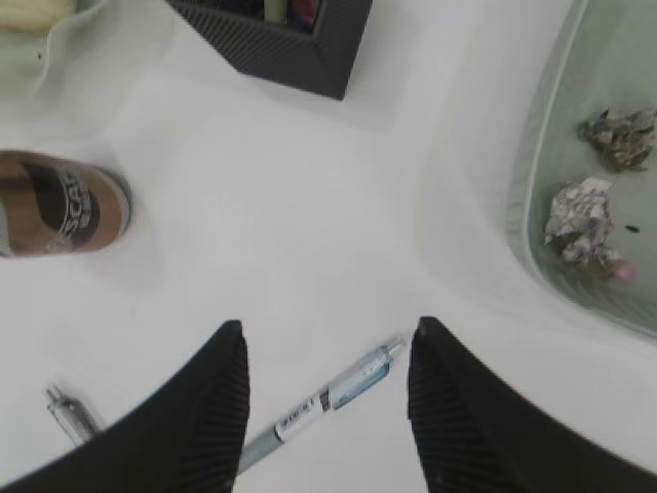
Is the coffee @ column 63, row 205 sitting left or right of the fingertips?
left

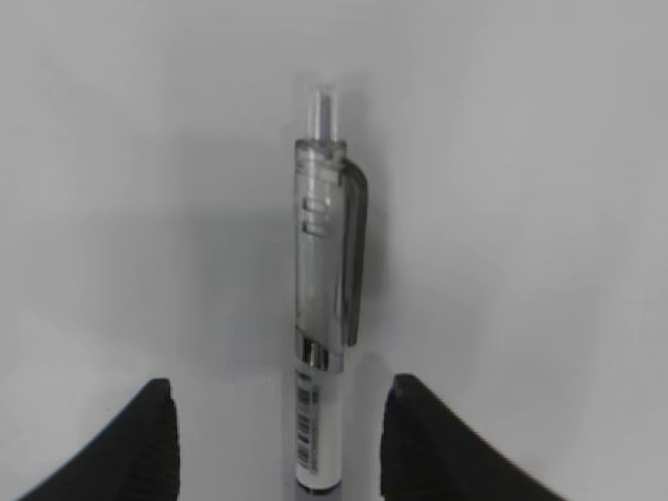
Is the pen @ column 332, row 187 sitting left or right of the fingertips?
right

